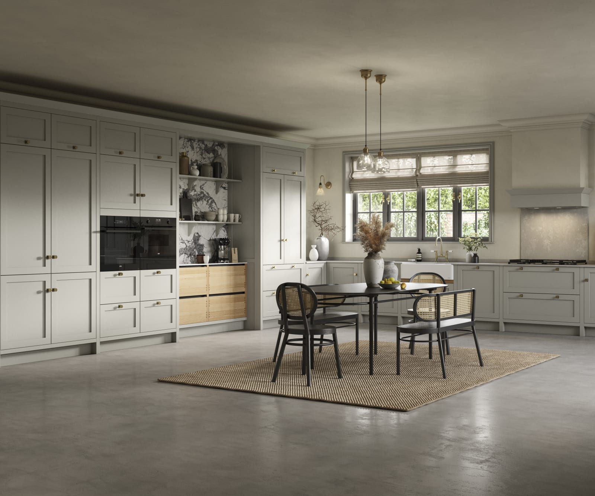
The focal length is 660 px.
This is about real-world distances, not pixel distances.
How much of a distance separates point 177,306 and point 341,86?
305 cm

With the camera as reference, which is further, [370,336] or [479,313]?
[479,313]

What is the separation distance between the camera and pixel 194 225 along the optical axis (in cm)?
839

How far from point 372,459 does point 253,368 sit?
8.35 ft

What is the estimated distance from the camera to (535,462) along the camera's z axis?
327 centimetres

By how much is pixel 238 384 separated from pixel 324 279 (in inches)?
181

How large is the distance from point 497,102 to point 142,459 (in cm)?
561

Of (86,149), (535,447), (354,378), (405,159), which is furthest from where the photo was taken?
(405,159)

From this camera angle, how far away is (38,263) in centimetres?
617

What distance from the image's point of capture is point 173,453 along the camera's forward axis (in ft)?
11.3

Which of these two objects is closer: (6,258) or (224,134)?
(6,258)

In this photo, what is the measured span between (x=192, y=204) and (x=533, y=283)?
14.1 ft

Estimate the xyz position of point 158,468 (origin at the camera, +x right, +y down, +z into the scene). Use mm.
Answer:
(-673, 1065, 3197)

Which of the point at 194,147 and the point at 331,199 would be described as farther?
the point at 331,199

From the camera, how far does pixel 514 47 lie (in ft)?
16.9

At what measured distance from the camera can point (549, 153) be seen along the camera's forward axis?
323 inches

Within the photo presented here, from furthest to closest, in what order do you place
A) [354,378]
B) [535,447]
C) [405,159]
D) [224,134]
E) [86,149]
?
1. [405,159]
2. [224,134]
3. [86,149]
4. [354,378]
5. [535,447]

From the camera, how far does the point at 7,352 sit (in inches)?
235

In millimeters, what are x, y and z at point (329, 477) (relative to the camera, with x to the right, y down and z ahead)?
(147, 1062, 3062)

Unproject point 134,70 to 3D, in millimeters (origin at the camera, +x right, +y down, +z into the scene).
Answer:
(-1449, -1576, 5895)

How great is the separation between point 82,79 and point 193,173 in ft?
6.83

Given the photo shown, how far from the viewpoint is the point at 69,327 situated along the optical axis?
6438mm

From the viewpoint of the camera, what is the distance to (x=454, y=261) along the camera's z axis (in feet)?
29.9
